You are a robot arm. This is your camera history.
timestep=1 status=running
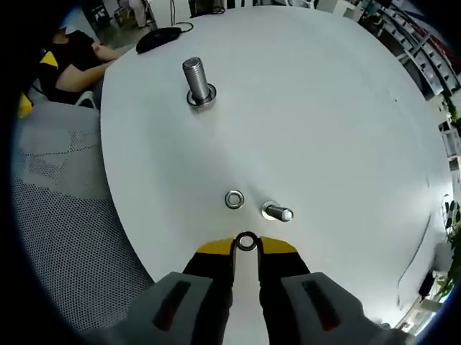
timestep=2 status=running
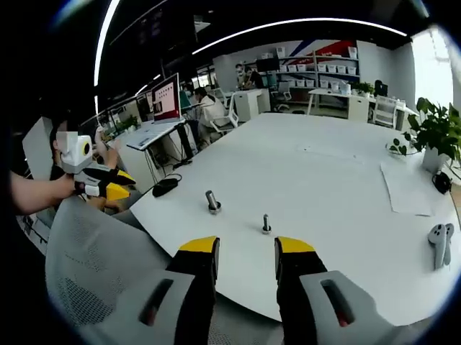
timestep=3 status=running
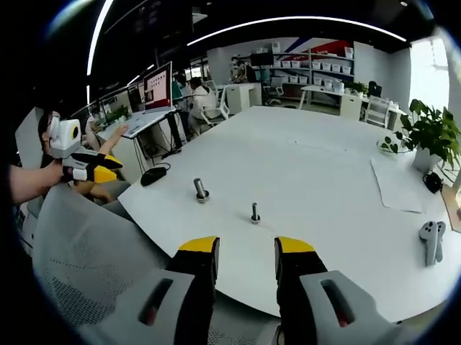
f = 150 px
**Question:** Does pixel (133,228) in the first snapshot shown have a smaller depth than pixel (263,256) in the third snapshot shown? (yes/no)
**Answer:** Yes.

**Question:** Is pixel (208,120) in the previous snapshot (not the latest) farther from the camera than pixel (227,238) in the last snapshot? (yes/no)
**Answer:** Yes.

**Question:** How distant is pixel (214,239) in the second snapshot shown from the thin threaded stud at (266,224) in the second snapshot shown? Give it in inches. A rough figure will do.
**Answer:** 9 inches.

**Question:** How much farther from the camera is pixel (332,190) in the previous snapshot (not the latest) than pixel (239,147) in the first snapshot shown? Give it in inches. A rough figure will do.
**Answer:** 8 inches.

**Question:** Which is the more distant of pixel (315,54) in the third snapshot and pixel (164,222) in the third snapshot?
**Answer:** Pixel (315,54) in the third snapshot.

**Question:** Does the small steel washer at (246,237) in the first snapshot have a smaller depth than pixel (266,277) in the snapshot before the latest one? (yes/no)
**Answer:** Yes.

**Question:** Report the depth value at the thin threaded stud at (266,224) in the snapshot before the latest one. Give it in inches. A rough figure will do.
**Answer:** 12 inches.

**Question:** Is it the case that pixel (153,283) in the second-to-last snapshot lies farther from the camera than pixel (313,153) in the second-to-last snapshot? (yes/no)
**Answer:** No.

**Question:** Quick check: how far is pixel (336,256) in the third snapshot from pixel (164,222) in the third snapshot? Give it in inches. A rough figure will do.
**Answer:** 16 inches.

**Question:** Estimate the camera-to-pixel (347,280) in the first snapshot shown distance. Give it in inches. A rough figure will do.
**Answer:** 5 inches.

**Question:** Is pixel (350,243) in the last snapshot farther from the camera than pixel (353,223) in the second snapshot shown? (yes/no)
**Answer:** No.

